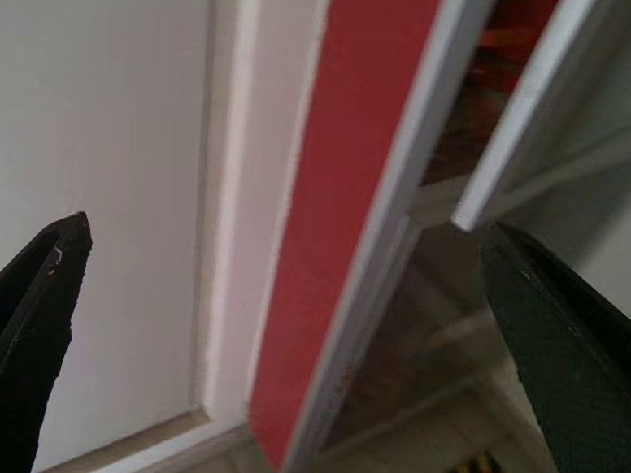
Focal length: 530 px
Check: point 442,216 nearer than 110 centimeters to camera? Write 1 for yes and 0 for no.
1

please estimate depth for point 168,145
(Unit: cm)
64.8 centimeters.

Depth to point 145,423, please. (Unit: cm)
104.4 centimeters.

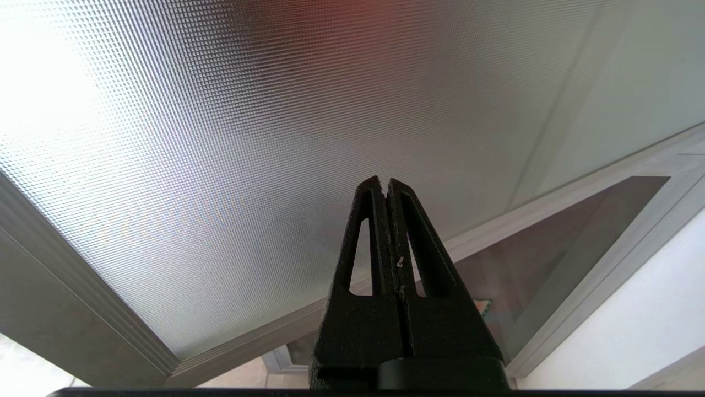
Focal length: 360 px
Check: point 621,305 nearer than 130 centimeters to camera? Write 1 for yes and 0 for no.
1

please estimate depth for point 641,343
(Unit: cm)
55.5 centimeters.

Depth to point 572,370, please. (Unit: cm)
73.2 centimeters.

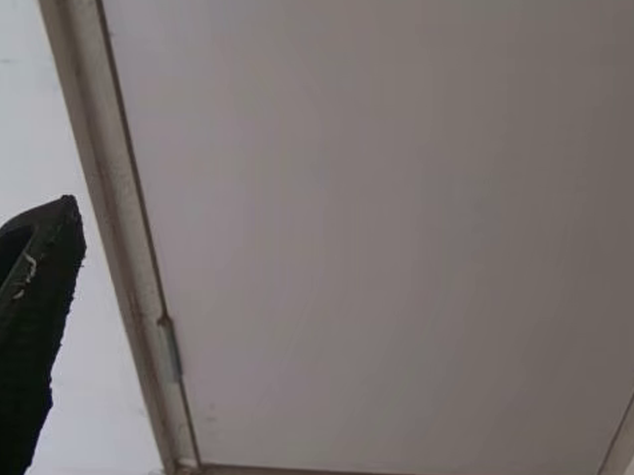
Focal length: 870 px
Check: point 94,455 nearer than 160 centimeters to camera? Write 1 for yes and 0 for no.
1

please estimate depth for point 427,268
(Unit: cm)
81.4 centimeters.

Depth to point 578,112, please. (Unit: cm)
67.9 centimeters.

